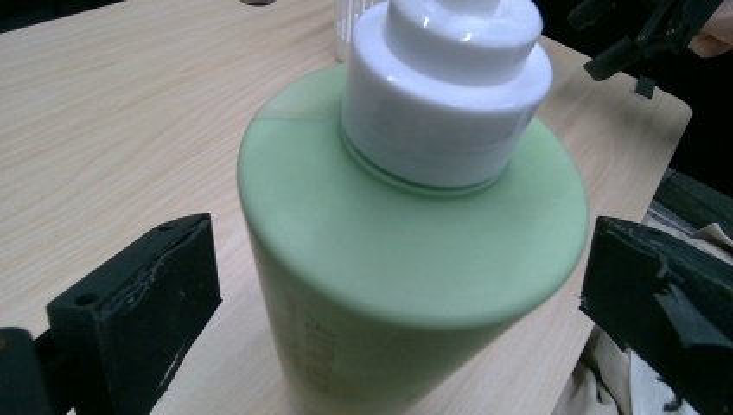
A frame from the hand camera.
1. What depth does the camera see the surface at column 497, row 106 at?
2.7 in.
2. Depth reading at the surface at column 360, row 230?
3.2 in.
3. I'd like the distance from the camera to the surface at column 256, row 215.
3.3 in.
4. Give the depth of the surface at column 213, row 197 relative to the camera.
11.6 in.
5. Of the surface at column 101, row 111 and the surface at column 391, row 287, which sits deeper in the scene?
The surface at column 101, row 111.
